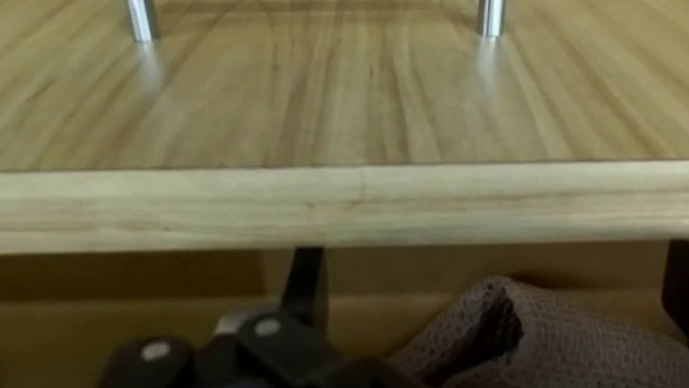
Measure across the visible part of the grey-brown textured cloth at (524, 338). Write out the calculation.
Physical size ≈ 12.2 cm
Edge pixels: (414, 338), (672, 339)
Apparent size = √((672 − 414)² + (339 − 338)²) = 258 px
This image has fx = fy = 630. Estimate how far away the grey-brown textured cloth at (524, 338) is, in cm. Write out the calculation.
Depth = focal length × physical size / apparent size = 630 × 12.2 / 258 = 29.8 cm
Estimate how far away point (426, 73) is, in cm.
16.5
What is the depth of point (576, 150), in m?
0.13
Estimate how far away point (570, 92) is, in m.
0.15
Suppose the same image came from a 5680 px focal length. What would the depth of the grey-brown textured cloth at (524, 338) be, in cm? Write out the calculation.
Depth = focal length × physical size / apparent size = 5680 × 12.2 / 258 = 268.6 cm
